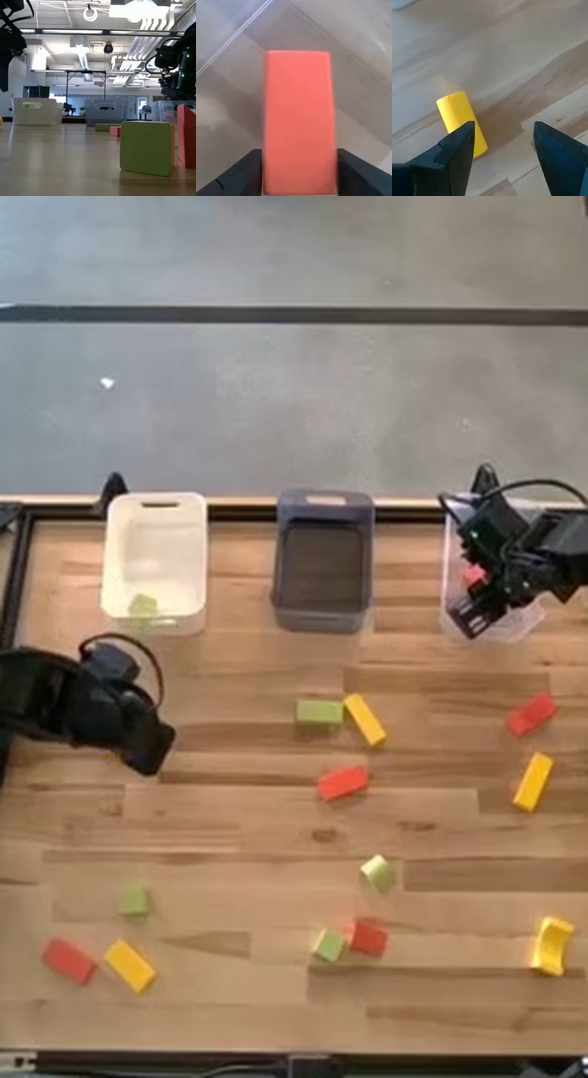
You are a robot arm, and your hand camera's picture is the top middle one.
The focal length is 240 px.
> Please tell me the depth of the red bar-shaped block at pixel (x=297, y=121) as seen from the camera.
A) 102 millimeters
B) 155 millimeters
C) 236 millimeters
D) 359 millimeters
A
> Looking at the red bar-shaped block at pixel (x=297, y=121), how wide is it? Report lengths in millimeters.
30 millimeters.
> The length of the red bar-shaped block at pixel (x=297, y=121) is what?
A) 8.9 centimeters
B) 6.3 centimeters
B
